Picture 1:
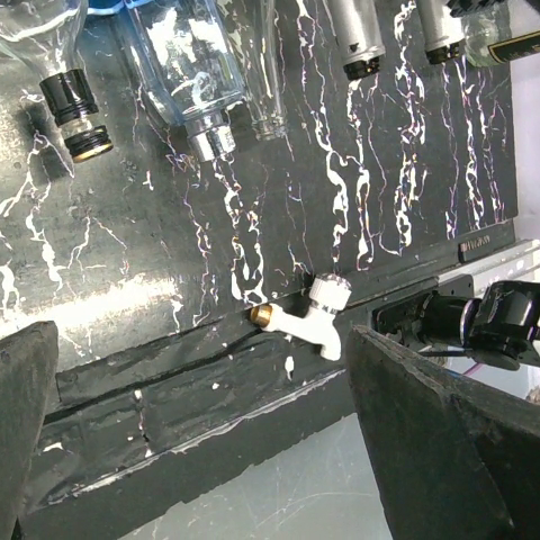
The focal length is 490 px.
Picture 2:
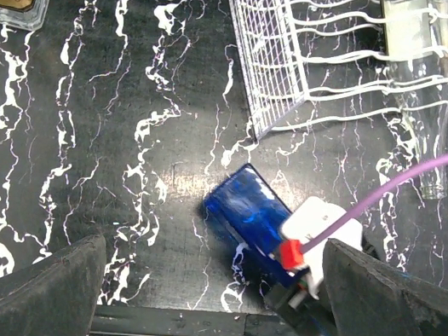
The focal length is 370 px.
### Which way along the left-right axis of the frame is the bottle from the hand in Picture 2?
left

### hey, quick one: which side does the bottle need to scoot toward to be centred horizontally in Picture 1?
right

